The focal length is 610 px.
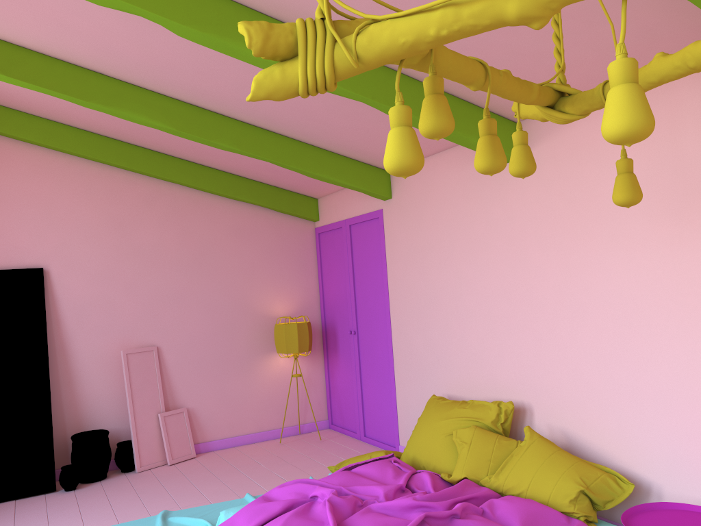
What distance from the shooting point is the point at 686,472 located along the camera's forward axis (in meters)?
3.55

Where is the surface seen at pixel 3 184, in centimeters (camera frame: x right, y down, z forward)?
(-354, -87, 621)

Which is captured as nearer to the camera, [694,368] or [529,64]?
[694,368]

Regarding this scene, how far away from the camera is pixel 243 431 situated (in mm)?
7234

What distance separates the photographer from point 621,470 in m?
3.94

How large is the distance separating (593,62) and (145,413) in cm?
544

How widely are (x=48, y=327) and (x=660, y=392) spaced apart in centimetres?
567

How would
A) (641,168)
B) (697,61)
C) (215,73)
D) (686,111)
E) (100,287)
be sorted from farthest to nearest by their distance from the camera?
(100,287)
(215,73)
(641,168)
(686,111)
(697,61)

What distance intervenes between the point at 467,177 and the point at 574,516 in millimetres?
2725

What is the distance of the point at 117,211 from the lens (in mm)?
6709

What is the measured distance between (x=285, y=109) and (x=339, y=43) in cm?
374

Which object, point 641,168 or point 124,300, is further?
point 124,300

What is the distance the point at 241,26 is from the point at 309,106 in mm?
3513

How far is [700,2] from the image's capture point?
2556 millimetres

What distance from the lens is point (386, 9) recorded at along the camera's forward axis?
3.43m

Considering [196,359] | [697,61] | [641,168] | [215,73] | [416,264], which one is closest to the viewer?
[697,61]

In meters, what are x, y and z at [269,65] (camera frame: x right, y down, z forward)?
(-0.50, -1.26, 3.74)

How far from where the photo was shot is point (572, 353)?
4.25 m

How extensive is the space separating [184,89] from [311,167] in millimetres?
1375

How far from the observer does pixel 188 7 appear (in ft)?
11.3

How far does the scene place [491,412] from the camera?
15.2 ft

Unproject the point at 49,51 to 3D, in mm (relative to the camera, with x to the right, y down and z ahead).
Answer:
(-2319, -1687, 4679)

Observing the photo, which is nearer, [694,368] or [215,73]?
[694,368]
